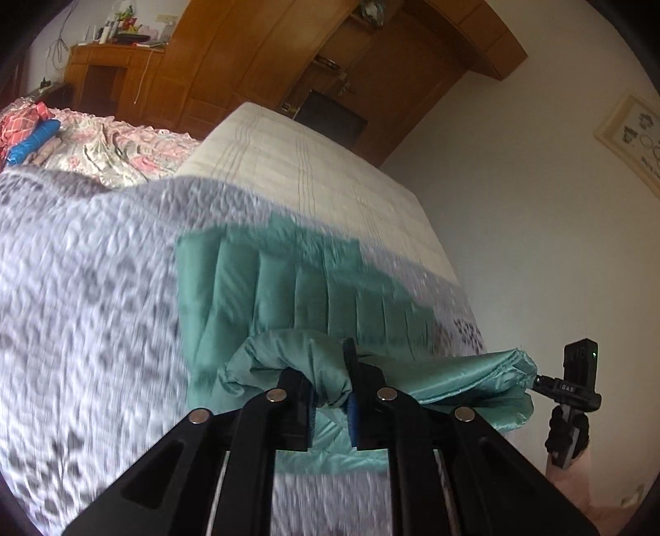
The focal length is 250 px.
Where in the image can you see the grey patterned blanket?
(83, 288)

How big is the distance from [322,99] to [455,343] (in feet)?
4.94

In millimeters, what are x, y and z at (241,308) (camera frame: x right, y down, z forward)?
(-103, 33, 274)

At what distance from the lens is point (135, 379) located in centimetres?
18.8

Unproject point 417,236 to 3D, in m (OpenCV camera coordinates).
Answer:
(0.327, -0.165, 0.908)

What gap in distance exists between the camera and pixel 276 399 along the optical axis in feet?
0.24

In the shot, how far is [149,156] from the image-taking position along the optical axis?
0.76 metres

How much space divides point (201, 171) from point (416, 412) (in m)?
0.54

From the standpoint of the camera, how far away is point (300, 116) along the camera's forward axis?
1.32 metres

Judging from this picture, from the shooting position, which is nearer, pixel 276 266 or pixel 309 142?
pixel 276 266

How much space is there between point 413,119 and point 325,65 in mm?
1107

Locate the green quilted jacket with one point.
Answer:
(297, 288)

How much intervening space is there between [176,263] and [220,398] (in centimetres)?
24.4

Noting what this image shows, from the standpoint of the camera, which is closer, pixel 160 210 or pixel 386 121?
pixel 160 210

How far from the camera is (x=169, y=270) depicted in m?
0.28

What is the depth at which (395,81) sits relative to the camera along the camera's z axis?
5.876ft

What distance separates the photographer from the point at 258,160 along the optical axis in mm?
591

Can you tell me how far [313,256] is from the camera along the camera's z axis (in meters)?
0.43

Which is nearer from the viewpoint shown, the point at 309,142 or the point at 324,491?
the point at 324,491
